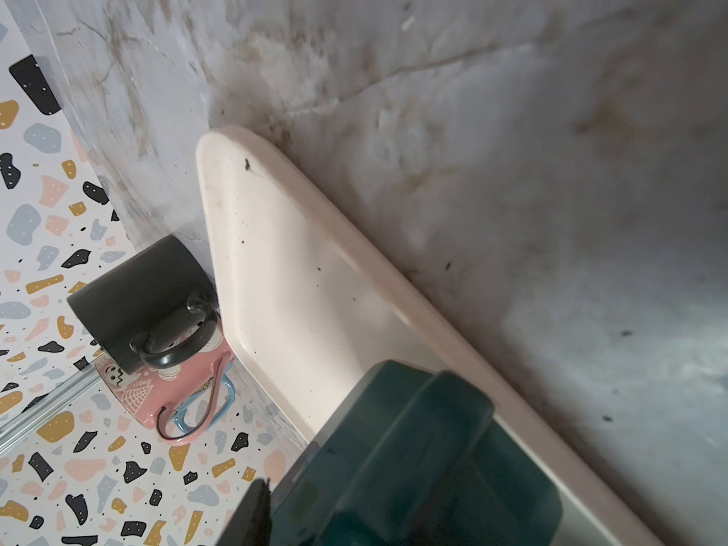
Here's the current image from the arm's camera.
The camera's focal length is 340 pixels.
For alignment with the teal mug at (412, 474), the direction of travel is right.
